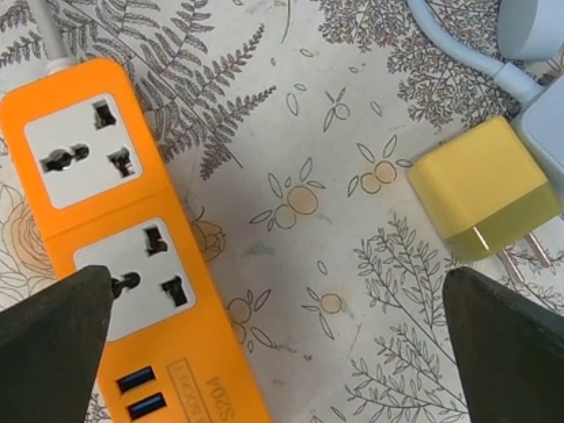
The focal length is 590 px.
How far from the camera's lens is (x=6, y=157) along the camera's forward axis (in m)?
0.236

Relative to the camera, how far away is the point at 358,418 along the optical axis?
230 millimetres

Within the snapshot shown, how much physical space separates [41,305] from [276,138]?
0.147 m

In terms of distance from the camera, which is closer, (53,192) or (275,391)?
(53,192)

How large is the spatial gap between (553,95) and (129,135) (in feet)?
0.527

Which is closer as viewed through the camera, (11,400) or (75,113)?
(11,400)

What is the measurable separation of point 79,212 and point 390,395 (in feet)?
0.449

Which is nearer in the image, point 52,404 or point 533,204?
point 52,404

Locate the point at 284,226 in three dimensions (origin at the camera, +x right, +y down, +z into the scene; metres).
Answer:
(0.001, 0.006, 0.239)

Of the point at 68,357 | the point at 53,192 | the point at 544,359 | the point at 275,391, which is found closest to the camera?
the point at 544,359

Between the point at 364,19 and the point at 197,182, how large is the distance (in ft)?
0.334

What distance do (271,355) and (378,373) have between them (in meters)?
0.043

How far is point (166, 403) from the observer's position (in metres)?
0.197

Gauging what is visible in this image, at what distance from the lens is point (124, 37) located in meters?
0.247

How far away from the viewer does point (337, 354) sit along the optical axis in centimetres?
23.3

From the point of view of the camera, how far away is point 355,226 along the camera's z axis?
24.1 cm

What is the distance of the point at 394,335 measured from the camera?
0.235 m

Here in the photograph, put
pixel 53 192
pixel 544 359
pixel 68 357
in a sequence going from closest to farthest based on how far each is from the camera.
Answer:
pixel 544 359, pixel 68 357, pixel 53 192

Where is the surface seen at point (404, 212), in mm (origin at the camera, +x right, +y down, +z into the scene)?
(50, 1, 243)

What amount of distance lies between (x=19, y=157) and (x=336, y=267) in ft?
0.413

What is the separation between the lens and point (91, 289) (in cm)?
13.6

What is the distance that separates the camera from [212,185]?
0.240 meters

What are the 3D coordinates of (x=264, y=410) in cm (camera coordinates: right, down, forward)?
(-0.6, 6.7, 19.8)
